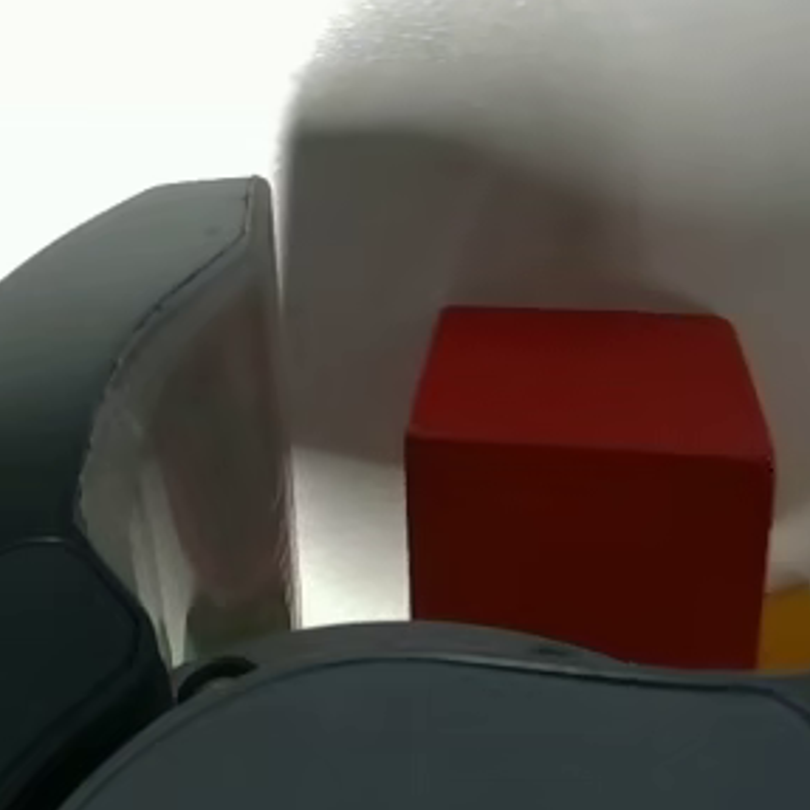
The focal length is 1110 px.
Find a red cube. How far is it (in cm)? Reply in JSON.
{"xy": [594, 492], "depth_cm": 11.6}
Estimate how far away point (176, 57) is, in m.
0.156
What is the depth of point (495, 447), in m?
0.118
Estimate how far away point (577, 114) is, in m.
0.145
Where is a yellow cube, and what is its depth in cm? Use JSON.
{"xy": [797, 622], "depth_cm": 16.0}
